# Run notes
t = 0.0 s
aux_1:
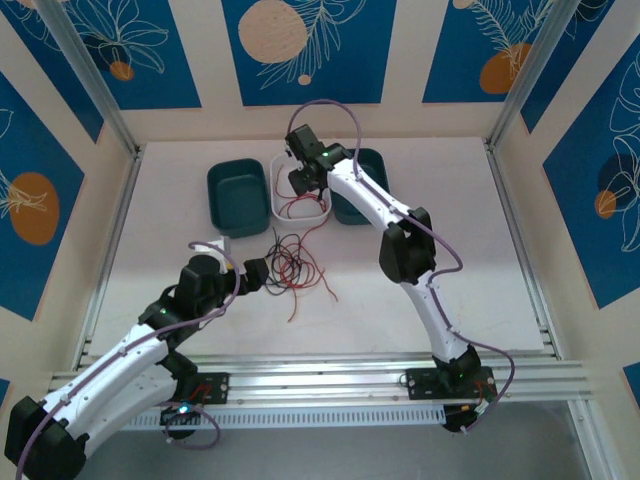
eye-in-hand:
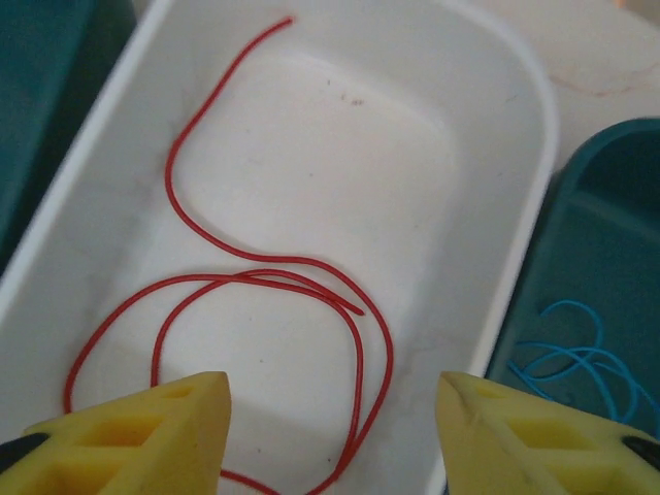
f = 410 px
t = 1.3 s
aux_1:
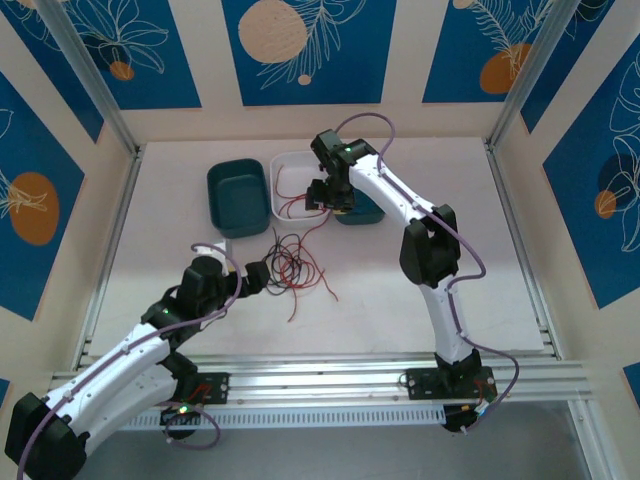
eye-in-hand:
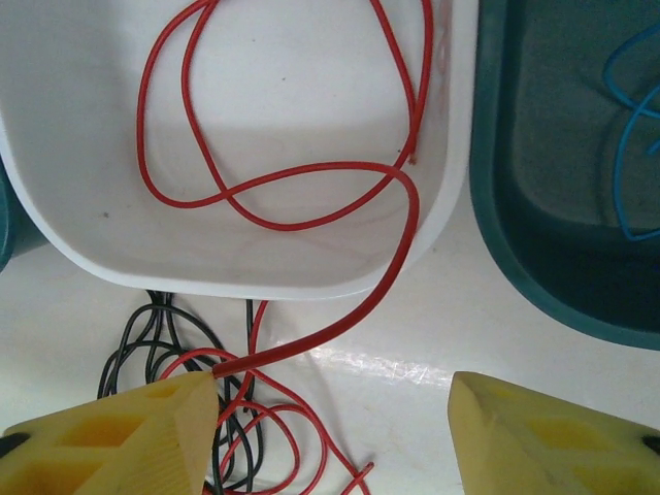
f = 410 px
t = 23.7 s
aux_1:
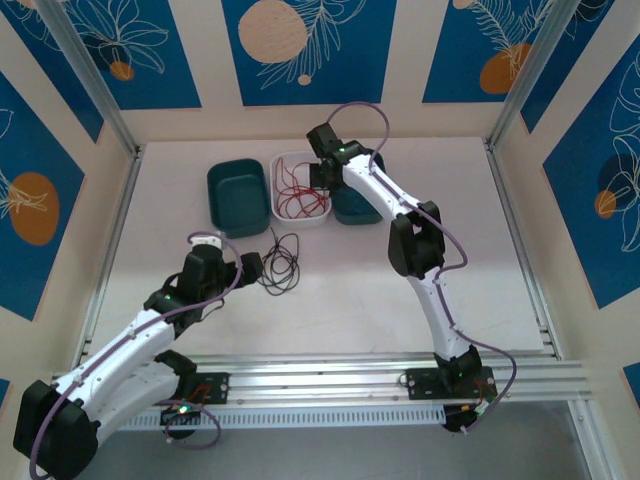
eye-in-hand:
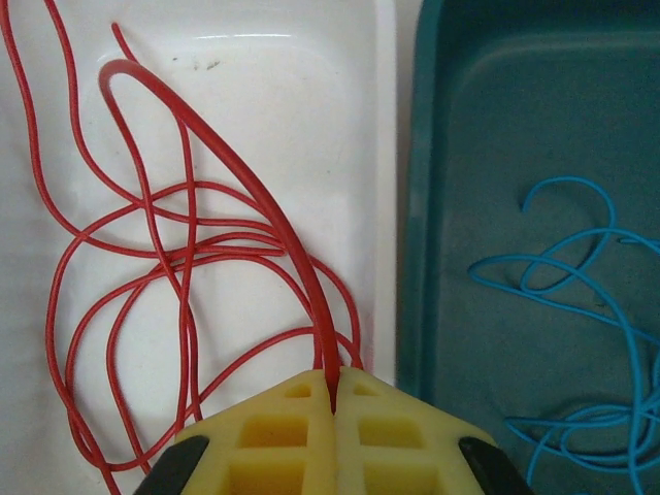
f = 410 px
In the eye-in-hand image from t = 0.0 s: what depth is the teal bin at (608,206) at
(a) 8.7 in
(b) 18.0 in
(a) 8.7 in
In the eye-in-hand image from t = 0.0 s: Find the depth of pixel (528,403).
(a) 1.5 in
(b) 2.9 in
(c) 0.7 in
(b) 2.9 in
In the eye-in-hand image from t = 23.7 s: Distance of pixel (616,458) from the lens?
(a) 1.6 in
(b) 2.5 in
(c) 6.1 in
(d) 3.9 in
(c) 6.1 in
